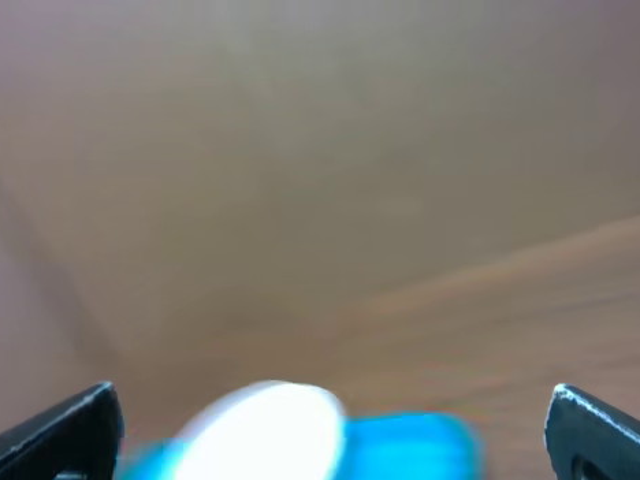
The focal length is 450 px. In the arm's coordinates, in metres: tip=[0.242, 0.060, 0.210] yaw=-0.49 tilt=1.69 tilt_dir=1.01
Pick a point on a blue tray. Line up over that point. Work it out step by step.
Blue tray: at (412, 445)
Spot straight below the gripper: below the image
Offset right in the image ≈ -0.043 m
Offset up in the image ≈ 0.233 m
Image right, in the arm's axes = (cos(yaw), sin(yaw)) = (cos(-0.49), sin(-0.49)) = (0.882, -0.471)
Image up, in the arm's axes = (-sin(yaw), cos(yaw)) = (0.471, 0.882)
Move = offset right × image right + offset up × image up = -0.043 × (0.882, -0.471) + 0.233 × (0.471, 0.882) = (0.072, 0.226) m
Target = tip + move = (0.242, 0.060) + (0.072, 0.226) = (0.314, 0.286) m
Distance to move = √(0.072² + 0.226²) = 0.237 m
Lined up before the move (within 0.02 m)? 0.237 ≥ 0.02, so no
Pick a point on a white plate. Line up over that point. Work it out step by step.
White plate: at (261, 431)
Spot straight below the gripper: below the image
Offset right in the image ≈ -0.195 m
Offset up in the image ≈ 0.315 m
Image right, in the arm's axes = (cos(yaw), sin(yaw)) = (cos(-0.49), sin(-0.49)) = (0.882, -0.471)
Image up, in the arm's axes = (-sin(yaw), cos(yaw)) = (0.471, 0.882)
Move = offset right × image right + offset up × image up = -0.195 × (0.882, -0.471) + 0.315 × (0.471, 0.882) = (-0.024, 0.370) m
Target = tip + move = (0.242, 0.060) + (-0.024, 0.370) = (0.218, 0.430) m
Distance to move = √((-0.024)² + 0.370²) = 0.371 m
Lined up before the move (within 0.02 m)? 0.371 ≥ 0.02, so no
